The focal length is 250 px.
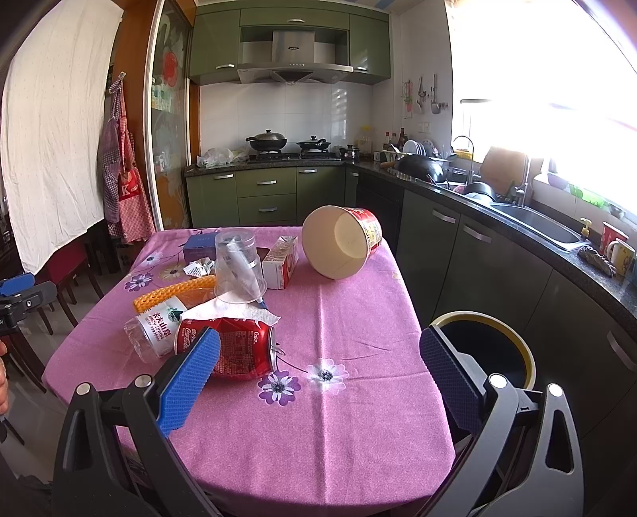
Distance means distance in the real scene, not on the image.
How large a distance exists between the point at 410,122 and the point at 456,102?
1.734ft

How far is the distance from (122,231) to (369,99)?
244.7 centimetres

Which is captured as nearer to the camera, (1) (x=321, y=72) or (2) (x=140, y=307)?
(2) (x=140, y=307)

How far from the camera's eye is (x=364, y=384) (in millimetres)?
255

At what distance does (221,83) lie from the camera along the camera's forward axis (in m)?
1.71

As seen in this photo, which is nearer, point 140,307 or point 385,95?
point 140,307

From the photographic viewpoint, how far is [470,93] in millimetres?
1077

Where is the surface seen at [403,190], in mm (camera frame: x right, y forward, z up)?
(427, 1123, 354)

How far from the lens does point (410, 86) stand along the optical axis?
1551 millimetres

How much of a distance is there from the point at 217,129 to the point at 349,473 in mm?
2451

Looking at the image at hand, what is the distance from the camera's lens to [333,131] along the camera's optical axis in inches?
85.10

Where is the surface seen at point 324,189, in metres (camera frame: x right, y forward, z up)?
(0.064, 1.900, 0.579)

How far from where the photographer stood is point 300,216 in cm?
196.4

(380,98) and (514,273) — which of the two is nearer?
(514,273)

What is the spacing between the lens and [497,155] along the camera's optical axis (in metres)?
0.99

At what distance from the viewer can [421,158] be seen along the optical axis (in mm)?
1151

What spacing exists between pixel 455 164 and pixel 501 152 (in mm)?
367
